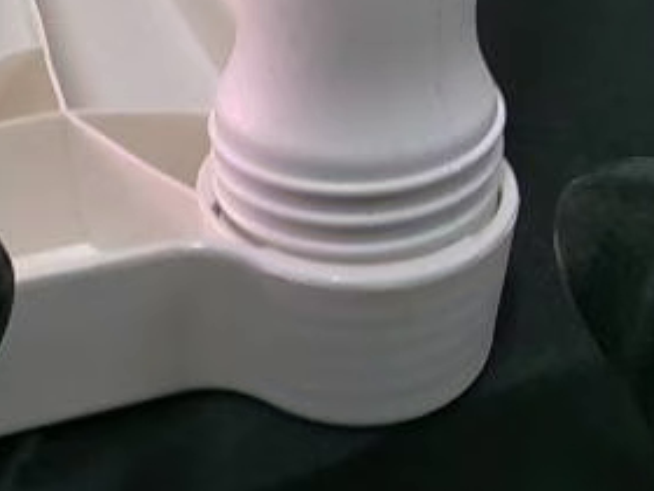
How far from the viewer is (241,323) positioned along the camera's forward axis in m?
0.15

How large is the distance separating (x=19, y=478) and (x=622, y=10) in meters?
0.21

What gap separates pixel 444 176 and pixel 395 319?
0.02 metres

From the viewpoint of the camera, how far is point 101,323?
0.15m

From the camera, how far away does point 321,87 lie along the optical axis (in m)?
0.13

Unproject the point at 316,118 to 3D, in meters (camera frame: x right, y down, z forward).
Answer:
(-0.001, -0.018, 0.132)

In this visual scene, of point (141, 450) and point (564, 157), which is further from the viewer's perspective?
point (564, 157)

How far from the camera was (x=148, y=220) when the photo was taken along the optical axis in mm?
166

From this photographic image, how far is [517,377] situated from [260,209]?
0.06 m

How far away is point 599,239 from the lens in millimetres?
97

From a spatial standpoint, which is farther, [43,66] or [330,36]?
[43,66]

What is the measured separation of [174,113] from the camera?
0.545 ft

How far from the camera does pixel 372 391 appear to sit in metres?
0.15

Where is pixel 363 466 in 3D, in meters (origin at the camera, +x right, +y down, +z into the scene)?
(0.005, 0.034, 0.154)

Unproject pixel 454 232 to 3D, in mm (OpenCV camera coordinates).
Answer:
(18, -2, 142)

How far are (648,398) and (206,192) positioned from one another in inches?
3.10

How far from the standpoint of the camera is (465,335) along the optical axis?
0.15 meters

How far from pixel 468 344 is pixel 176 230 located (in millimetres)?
50

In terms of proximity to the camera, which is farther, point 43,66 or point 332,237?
point 43,66

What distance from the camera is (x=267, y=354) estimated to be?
0.15 m
